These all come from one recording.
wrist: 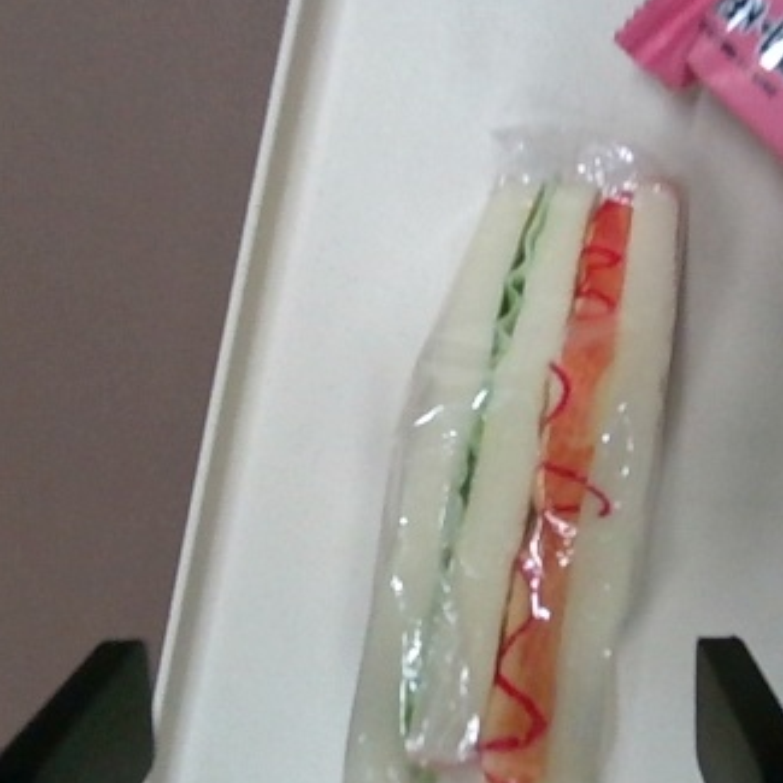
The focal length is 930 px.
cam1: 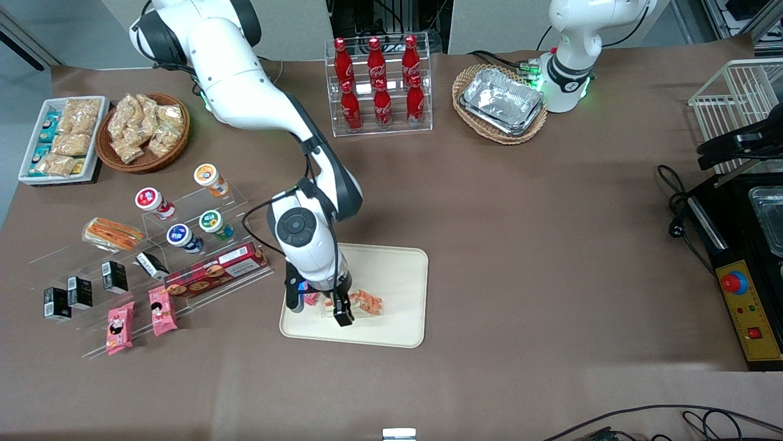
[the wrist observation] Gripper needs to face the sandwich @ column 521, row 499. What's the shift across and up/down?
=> right: 17 mm, then up: 6 mm
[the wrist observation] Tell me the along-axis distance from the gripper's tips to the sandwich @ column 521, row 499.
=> around 61 mm
